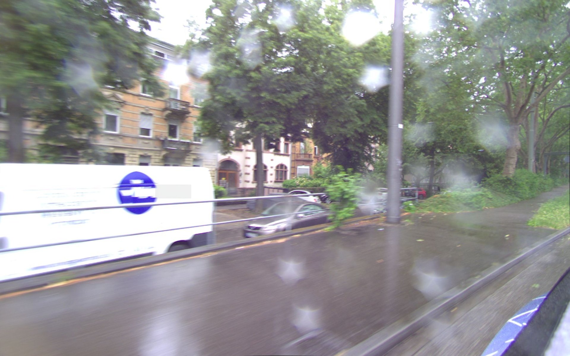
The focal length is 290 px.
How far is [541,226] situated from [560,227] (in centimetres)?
41

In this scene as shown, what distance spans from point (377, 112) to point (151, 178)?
59.3 feet

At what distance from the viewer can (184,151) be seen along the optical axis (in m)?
27.8

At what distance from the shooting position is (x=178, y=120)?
91.3 feet

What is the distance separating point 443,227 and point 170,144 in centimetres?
2348

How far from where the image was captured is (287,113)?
18.1 m

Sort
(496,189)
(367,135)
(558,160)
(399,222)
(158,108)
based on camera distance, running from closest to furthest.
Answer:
(399,222)
(496,189)
(367,135)
(158,108)
(558,160)

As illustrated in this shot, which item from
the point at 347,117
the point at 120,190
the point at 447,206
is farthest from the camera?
the point at 347,117

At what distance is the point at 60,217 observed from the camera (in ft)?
17.2

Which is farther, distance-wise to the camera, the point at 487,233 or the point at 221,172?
the point at 221,172

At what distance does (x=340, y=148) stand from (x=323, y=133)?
3.45m

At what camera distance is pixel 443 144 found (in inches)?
1528

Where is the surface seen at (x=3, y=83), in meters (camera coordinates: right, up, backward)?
(-6.44, 2.03, -6.84)

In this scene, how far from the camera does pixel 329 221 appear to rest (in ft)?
25.9

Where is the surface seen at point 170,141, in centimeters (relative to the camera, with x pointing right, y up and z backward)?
(-982, 286, -2615)

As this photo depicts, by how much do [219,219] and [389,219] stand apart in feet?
33.5

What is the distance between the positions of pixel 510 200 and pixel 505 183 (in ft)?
8.13

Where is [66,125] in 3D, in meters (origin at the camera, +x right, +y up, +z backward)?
(-10.03, 2.23, -13.78)

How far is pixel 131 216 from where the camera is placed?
20.0 ft

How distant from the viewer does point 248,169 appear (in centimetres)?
3347

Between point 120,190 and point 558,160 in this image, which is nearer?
point 120,190

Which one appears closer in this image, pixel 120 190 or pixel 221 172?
pixel 120 190

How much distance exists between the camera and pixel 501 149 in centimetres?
5138
